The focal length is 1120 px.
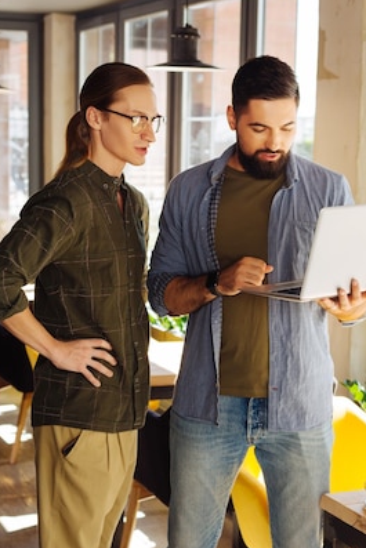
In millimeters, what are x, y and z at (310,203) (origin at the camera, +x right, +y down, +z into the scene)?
(328, -181, 2899)

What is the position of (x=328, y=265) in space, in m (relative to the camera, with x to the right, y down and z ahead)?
(0.33, -0.02, 2.56)

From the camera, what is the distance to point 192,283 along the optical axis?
2.90 m

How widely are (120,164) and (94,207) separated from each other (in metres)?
0.16

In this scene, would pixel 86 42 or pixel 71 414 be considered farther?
pixel 86 42

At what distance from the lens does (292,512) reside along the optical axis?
116 inches

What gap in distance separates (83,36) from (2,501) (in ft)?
14.1

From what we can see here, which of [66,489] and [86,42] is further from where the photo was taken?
[86,42]

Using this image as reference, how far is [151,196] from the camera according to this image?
24.4ft

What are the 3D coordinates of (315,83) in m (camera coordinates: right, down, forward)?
(0.63, -0.90, 5.35)

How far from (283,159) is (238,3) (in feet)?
11.5

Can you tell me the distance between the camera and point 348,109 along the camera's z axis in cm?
472

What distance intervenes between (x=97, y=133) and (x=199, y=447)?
864 millimetres

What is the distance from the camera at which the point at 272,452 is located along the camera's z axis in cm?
293

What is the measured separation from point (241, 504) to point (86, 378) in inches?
32.9

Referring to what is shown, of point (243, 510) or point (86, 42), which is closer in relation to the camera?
point (243, 510)

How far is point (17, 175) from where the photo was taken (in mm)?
8886

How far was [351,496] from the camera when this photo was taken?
109 inches

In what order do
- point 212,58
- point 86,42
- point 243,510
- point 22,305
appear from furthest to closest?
1. point 86,42
2. point 212,58
3. point 243,510
4. point 22,305

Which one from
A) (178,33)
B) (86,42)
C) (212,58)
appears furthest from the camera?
(86,42)

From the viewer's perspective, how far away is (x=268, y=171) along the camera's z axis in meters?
2.90

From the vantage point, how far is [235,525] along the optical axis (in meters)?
4.57

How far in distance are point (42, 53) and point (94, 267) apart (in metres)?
6.33
